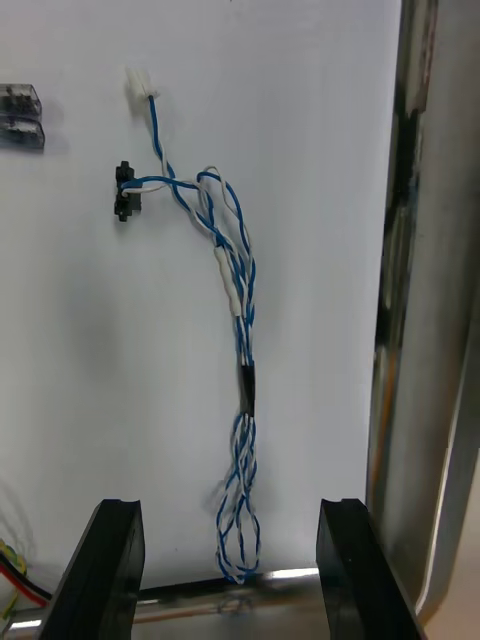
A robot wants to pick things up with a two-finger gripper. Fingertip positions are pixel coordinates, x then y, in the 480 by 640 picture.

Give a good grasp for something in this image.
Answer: [[78, 177], [183, 203]]

